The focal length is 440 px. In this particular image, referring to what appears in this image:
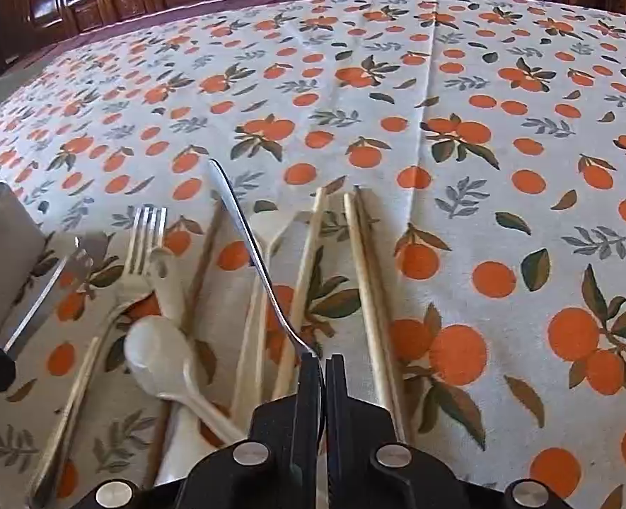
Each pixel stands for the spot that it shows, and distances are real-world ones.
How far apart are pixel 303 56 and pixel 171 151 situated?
17.1 centimetres

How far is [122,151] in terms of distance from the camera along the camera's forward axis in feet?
1.116

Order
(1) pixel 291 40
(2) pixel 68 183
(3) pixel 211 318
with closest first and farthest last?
(3) pixel 211 318, (2) pixel 68 183, (1) pixel 291 40

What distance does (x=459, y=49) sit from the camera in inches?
14.29

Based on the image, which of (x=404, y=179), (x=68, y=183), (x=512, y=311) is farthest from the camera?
(x=68, y=183)

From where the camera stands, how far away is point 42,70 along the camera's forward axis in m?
0.664

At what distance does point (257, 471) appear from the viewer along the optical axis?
75mm

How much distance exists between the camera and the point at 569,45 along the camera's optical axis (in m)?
0.352

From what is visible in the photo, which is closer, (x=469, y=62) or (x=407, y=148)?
(x=407, y=148)

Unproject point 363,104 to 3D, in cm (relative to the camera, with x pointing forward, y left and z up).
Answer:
(31.4, -3.8, 11.3)

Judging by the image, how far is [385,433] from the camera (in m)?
0.090

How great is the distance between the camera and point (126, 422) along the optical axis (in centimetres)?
17.4

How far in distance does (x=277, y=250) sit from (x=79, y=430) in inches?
5.38

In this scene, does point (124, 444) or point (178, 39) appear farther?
point (178, 39)

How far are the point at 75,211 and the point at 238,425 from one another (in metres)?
0.225

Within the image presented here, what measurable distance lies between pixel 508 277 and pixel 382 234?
0.068 meters

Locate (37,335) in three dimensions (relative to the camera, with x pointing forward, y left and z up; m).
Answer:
(0.218, 0.164, -0.047)

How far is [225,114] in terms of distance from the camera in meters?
0.342

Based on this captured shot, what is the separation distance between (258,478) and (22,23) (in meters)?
2.144

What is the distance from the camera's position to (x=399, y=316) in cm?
18.7

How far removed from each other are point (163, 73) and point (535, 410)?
1.574 ft

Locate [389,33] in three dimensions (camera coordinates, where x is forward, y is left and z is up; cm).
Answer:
(40.9, -7.9, 23.1)

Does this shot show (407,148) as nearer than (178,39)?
Yes
